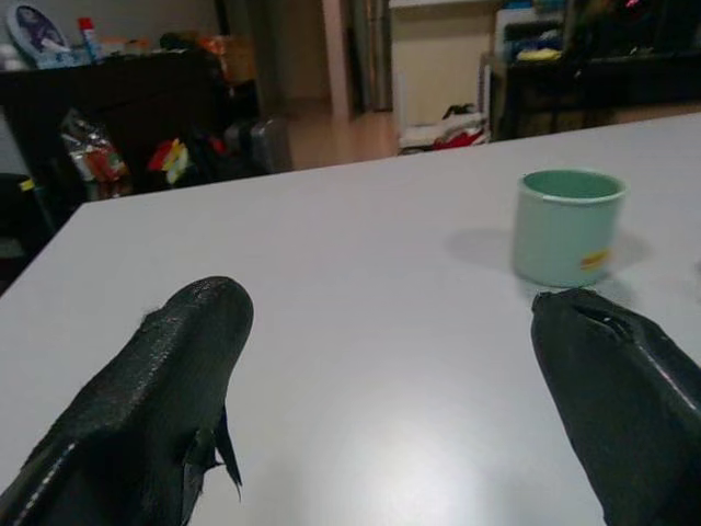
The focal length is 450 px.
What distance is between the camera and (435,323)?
32.3 centimetres

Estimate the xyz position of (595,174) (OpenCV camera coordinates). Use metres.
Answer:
(0.196, -0.073, 0.358)

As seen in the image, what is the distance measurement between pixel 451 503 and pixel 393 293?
0.585 feet

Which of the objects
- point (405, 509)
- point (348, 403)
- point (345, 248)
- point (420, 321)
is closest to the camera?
point (405, 509)

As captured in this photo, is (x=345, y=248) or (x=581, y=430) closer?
(x=581, y=430)

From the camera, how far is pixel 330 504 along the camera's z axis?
212 millimetres

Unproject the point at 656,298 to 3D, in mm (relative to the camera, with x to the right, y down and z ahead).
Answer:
(224, 25, 327)

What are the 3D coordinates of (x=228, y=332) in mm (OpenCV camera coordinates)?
(-25, 14, 90)

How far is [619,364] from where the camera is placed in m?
0.071

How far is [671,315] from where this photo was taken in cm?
31.0

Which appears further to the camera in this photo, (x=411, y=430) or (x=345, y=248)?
(x=345, y=248)

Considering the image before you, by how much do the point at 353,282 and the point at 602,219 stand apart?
0.197 metres

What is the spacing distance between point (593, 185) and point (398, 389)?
0.236m

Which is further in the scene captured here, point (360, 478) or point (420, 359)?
point (420, 359)

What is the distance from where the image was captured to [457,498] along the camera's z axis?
209 millimetres

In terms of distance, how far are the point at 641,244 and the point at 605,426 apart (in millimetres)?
388

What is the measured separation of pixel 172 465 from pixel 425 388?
22.1 cm

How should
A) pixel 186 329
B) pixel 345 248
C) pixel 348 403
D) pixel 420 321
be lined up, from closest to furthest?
pixel 186 329 → pixel 348 403 → pixel 420 321 → pixel 345 248

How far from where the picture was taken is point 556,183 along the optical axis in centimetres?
37.9

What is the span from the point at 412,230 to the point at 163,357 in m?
0.404

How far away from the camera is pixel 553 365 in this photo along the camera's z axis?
9.2cm

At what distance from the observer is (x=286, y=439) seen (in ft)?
0.807

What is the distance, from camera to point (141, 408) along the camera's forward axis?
0.059m
